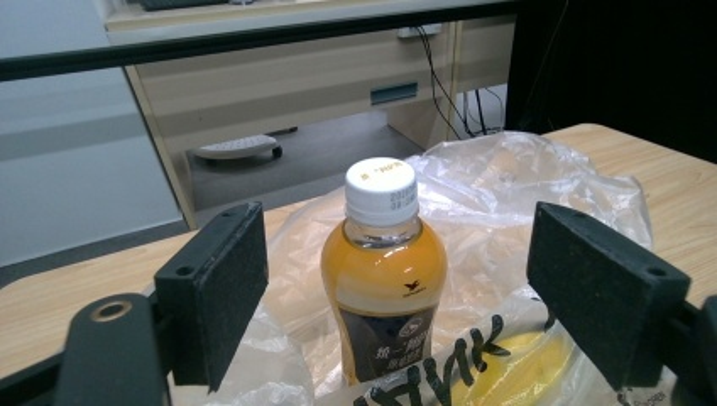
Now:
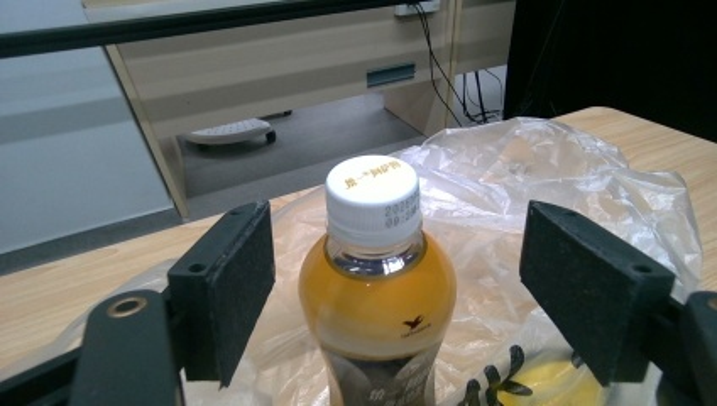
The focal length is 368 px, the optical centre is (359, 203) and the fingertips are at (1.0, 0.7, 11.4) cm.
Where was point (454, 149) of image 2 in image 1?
[449, 159]
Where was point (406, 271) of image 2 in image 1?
[407, 245]
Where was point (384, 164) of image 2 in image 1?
[390, 164]
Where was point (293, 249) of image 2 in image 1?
[309, 244]
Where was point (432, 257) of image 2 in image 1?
[427, 237]
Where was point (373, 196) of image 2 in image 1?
[382, 186]
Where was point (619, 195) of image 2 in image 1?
[585, 195]
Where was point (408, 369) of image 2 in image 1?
[408, 328]
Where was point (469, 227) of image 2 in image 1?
[461, 224]
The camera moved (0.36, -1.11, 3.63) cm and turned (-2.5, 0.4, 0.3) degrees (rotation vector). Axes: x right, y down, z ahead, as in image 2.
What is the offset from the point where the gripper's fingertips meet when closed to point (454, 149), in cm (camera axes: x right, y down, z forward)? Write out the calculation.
Match in image 1: (449, 159)
Lens distortion: small
With the camera's turn undone = (449, 159) rotated by (2.5, -0.4, -0.3) degrees = (447, 142)
Shift in x = 447 − 454 = -7 px, too small to triangulate
Depth ≈ 26.1 cm
Right of the camera = (x − centre x) × depth / focal length = (454 − 359) × 26.1 / 368 = 6.7 cm
Down from the camera = (y − centre y) × depth / focal length = (149 − 203) × 26.1 / 368 = -3.8 cm
From the fingertips = (right, down, depth) − fingertips = (6.7, -3.8, 26.1) − (1.0, 0.7, 11.4) = (5.7, -4.5, 14.7) cm
Would closing now pinch that exact spot? no
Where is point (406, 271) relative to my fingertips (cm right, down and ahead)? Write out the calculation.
Match in image 1: (407, 245)
Lens distortion: small
With the camera's turn undone = (407, 245) rotated by (2.5, -0.4, -0.3) degrees = (404, 229)
Shift in y = 229 − 271 = -42 px
Pixels from centre = 229 − 203 = 26 px
Depth = (focal length × move down − pixels from centre × move ahead) / shift = (368 × (-1.11) − 26 × 3.63) / (-42) = (-408.48 − 94.38) / (-42) = -502.86 / (-42) = 12.0 cm
Right of the camera = (x − centre x) × depth / focal length = (406 − 359) × 12.0 / 368 = 1.5 cm
Down from the camera = (y − centre y) × depth / focal length = (271 − 203) × 12.0 / 368 = 2.2 cm
From the fingertips = (right, down, depth) − fingertips = (1.5, 2.2, 12.0) − (1.0, 0.7, 11.4) = (0.5, 1.5, 0.6) cm
Would closing now pinch that exact spot? maybe
